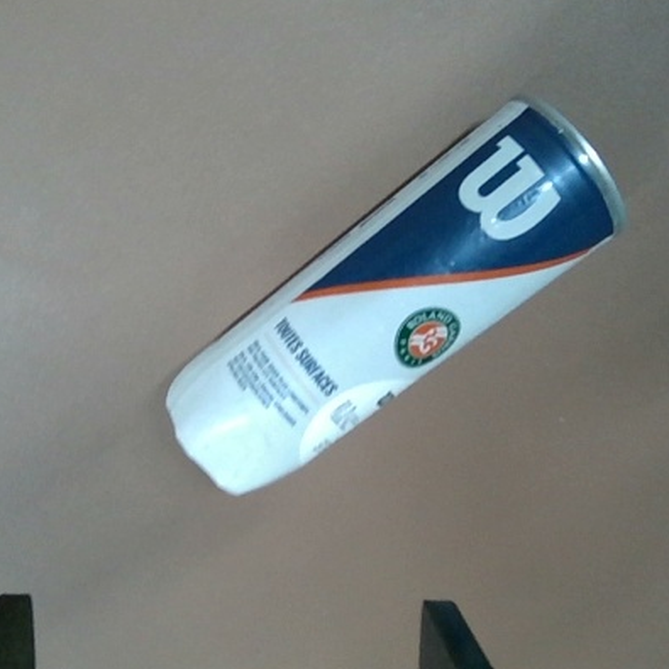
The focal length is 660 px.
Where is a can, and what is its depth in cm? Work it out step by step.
Position in the image: (519, 200)
Endpoints: (188, 455), (590, 147)
Apparent span = √((590 − 188)² + (455 − 147)²) = 506 px
True span ≈ 21.0 cm
Depth = focal length × true span / apparent span = 660 × 21.0 / 506 = 27.4 cm
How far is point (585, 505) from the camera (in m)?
0.390
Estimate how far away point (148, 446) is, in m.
0.375
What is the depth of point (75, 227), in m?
0.330
